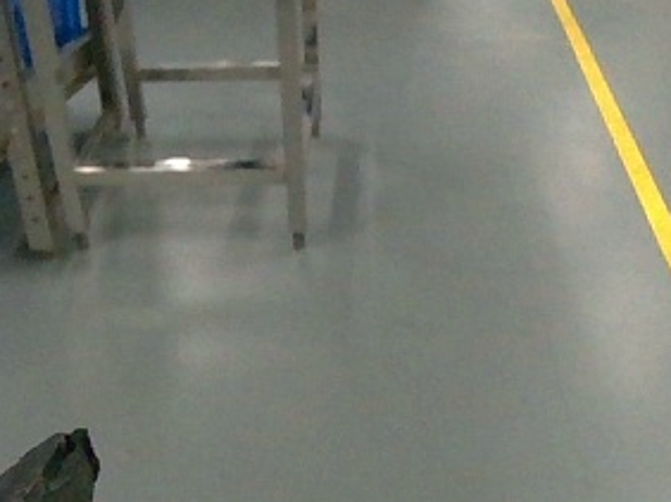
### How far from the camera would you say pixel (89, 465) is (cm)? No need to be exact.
Around 10 cm.

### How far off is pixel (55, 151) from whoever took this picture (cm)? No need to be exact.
193 cm from the camera.

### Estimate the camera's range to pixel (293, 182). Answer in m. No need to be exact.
Its depth is about 1.95 m.

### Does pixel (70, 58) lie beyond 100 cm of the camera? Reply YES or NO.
YES

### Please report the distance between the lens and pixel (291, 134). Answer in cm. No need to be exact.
190 cm from the camera.

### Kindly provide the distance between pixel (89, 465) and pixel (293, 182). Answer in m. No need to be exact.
approx 1.86 m

